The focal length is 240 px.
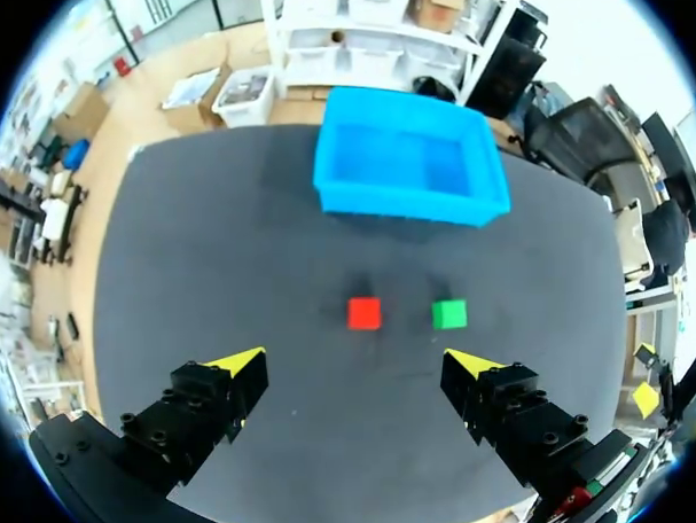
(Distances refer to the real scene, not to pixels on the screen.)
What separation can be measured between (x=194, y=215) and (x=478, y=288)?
400 millimetres

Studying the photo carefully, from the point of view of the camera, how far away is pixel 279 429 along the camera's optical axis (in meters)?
0.234

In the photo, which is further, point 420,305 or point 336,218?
point 336,218

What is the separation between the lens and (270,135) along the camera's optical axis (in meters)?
0.325

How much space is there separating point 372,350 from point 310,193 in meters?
0.209

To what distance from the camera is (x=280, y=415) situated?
0.785 feet

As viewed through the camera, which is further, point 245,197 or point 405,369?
point 245,197

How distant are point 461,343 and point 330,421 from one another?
0.613ft

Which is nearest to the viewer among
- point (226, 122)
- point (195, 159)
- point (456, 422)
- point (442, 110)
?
point (456, 422)

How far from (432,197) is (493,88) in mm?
1571

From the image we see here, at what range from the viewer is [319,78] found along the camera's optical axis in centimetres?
110.9

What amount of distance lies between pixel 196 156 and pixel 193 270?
0.619 ft

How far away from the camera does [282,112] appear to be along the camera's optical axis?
1224 millimetres

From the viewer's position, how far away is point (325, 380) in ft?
0.829

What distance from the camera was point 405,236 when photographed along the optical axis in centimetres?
29.6

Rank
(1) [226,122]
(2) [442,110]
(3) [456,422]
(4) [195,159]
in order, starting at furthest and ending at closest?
(1) [226,122]
(4) [195,159]
(2) [442,110]
(3) [456,422]

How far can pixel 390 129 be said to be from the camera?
1.080 ft

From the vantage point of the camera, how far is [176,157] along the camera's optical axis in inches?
12.02

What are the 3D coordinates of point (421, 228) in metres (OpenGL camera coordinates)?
(0.094, 0.042, -0.299)

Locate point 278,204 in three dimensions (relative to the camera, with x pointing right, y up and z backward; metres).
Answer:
(-0.090, 0.073, -0.298)

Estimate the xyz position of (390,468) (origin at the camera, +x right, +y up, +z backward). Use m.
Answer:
(0.053, -0.269, -0.226)

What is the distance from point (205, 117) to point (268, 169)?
1230 millimetres

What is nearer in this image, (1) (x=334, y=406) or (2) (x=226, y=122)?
(1) (x=334, y=406)
